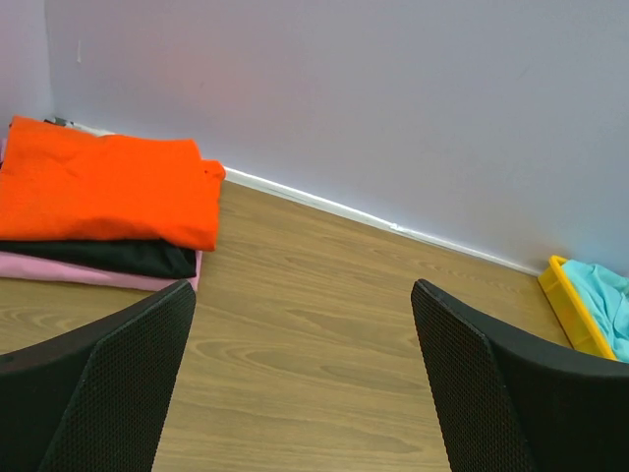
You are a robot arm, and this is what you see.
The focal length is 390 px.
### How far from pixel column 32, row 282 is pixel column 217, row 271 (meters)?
0.203m

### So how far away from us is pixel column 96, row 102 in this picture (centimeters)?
60.4cm

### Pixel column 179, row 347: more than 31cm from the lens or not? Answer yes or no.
No

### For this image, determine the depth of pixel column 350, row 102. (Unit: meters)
0.600m

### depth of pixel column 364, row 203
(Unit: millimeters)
734mm

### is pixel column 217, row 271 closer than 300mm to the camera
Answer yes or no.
No

